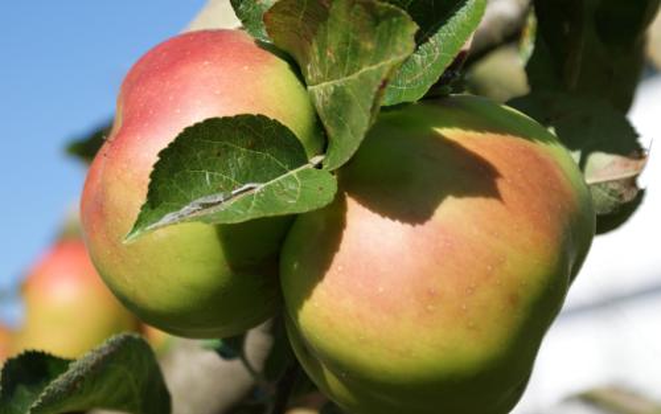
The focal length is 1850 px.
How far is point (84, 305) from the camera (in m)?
0.857
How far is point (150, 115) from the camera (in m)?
0.427
